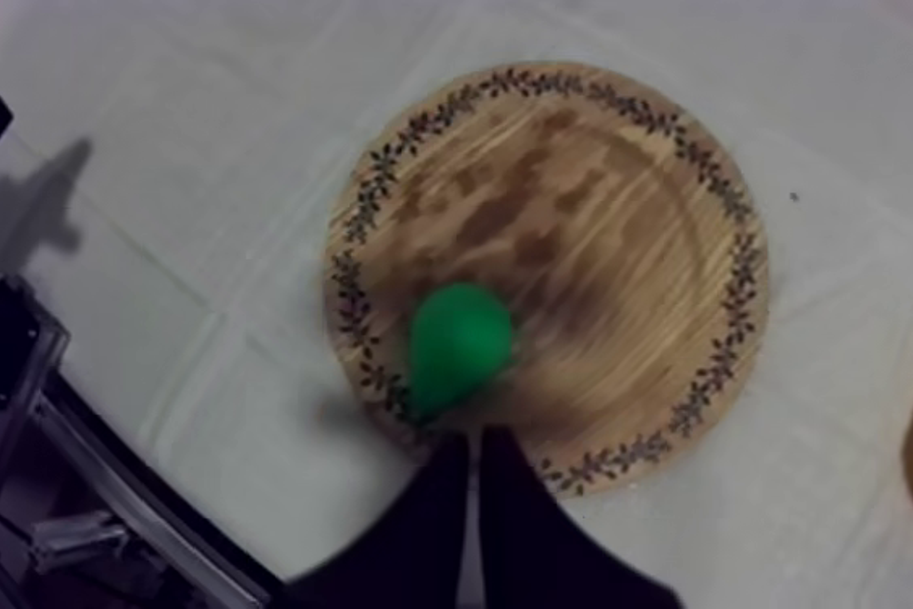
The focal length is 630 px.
- Should the operator aim the camera further right or left to push the board located at (615, 211) out of the frame sooner?
- Left
- With sorted(objs, key=lambda o: o.x), would the board located at (615, 211) appear after or before a detection at the image's centre column?
- After
